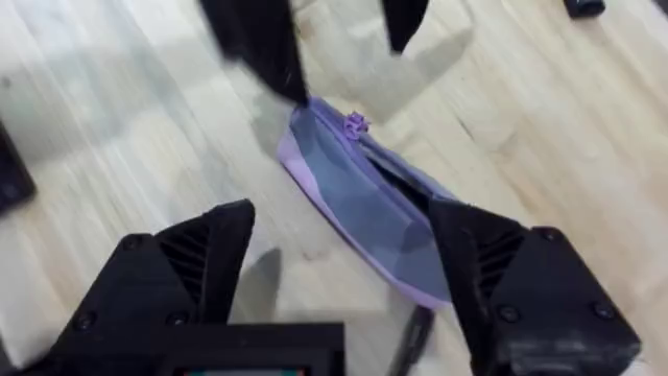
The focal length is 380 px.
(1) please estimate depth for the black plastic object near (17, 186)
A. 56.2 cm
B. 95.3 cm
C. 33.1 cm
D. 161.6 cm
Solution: C. 33.1 cm
